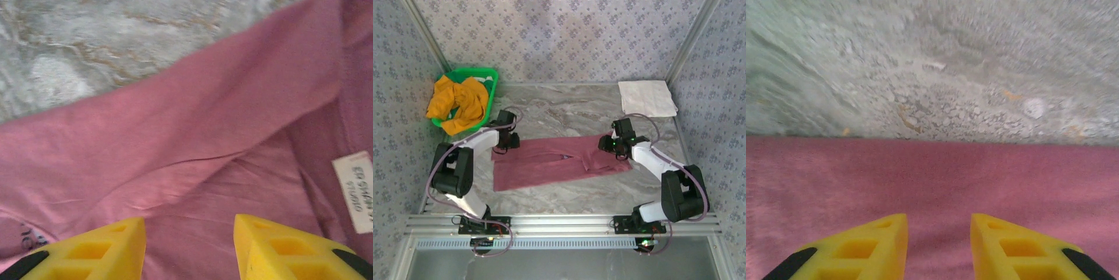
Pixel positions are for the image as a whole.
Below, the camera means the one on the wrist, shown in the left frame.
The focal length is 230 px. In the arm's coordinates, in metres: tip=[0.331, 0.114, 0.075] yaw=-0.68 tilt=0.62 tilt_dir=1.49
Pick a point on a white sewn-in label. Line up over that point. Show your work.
White sewn-in label: at (355, 193)
Going straight down, the gripper lands at: (222, 200)
Error right in the picture ≈ 0.073 m
Error up in the picture ≈ 0.008 m
Picture right, in the arm's axes = (cos(yaw), sin(yaw)) = (cos(-0.68), sin(-0.68)) = (0.778, -0.629)
Picture up, in the arm's axes = (-sin(yaw), cos(yaw)) = (0.629, 0.778)
Move = error right × picture right + error up × picture up = 0.073 × (0.778, -0.629) + 0.008 × (0.629, 0.778) = (0.062, -0.040) m
New position = tip + move = (0.331, 0.114) + (0.062, -0.040) = (0.393, 0.074) m
Distance to move = √(0.062² + (-0.040)²) = 0.074 m
Already lined up (within 0.02 m)? 0.074 ≥ 0.02, so no
